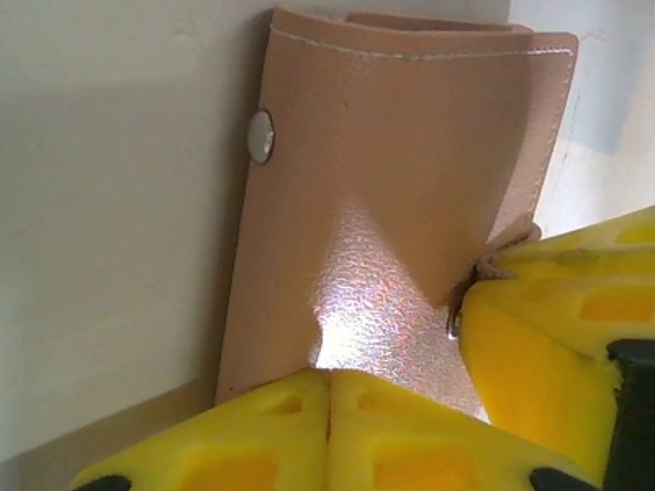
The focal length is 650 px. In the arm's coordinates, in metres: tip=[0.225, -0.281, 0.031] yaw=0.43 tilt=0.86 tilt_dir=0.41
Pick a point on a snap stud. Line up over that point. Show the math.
Snap stud: at (262, 136)
Where the gripper would land: (257, 357)
Error right in the image ≈ -0.001 m
Error up in the image ≈ 0.040 m
Image right, in the arm's axes = (cos(yaw), sin(yaw)) = (cos(0.43), sin(0.43)) = (0.909, 0.417)
Image up, in the arm's axes = (-sin(yaw), cos(yaw)) = (-0.417, 0.909)
Move = error right × image right + error up × image up = -0.001 × (0.909, 0.417) + 0.040 × (-0.417, 0.909) = (-0.018, 0.036) m
Goal = tip + move = (0.225, -0.281) + (-0.018, 0.036) = (0.207, -0.245) m
Distance to move = √((-0.018)² + 0.036²) = 0.040 m
Lined up already (within 0.02 m)? 0.040 ≥ 0.02, so no
